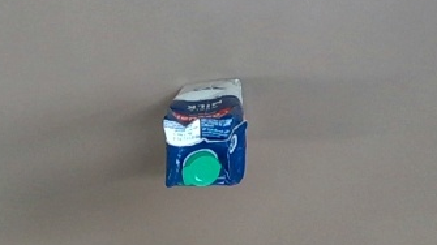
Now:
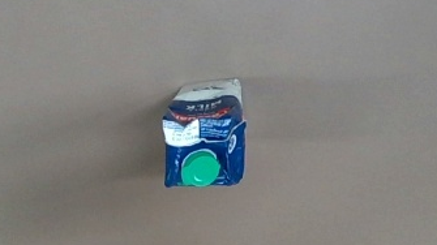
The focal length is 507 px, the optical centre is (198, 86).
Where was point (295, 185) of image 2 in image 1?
[295, 185]
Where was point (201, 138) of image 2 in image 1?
[202, 138]
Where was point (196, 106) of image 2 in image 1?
[197, 106]
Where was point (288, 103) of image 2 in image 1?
[289, 103]
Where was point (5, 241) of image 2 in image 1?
[6, 241]
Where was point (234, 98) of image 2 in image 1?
[234, 98]
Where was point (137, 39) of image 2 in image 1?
[138, 39]
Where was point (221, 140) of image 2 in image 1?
[222, 140]
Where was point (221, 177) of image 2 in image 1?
[221, 177]
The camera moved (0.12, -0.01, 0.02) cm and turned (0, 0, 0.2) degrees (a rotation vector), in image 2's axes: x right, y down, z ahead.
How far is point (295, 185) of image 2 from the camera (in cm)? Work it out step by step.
Match in image 1: (295, 185)
Lens distortion: small
Corrected for the turn = (295, 185) rotated by (0, 0, -0.2) degrees = (295, 185)
Disparity in x = 295 - 295 = 0 px, too small to triangulate
Depth: about 65.3 cm
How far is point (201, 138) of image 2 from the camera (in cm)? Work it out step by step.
Match in image 1: (202, 138)
Lens distortion: small
Corrected for the turn = (202, 138) rotated by (0, 0, -0.2) degrees = (202, 138)
Disparity in x = 202 - 201 = 1 px, too small to triangulate
Depth: about 44.0 cm
